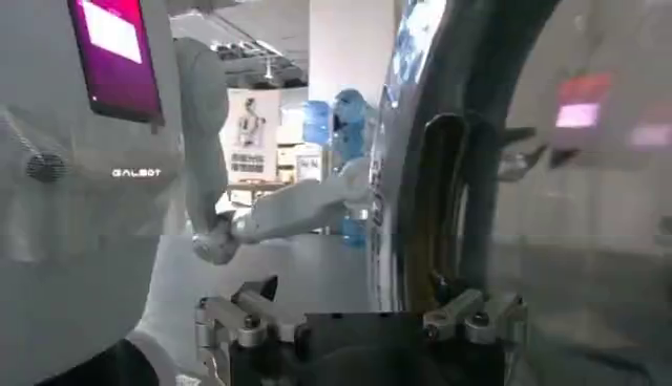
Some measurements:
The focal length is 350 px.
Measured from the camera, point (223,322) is 13.0 centimeters away.
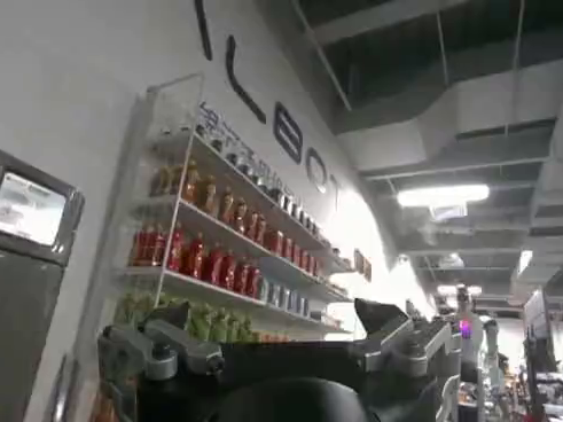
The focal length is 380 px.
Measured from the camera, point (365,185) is 591.6 centimeters away.
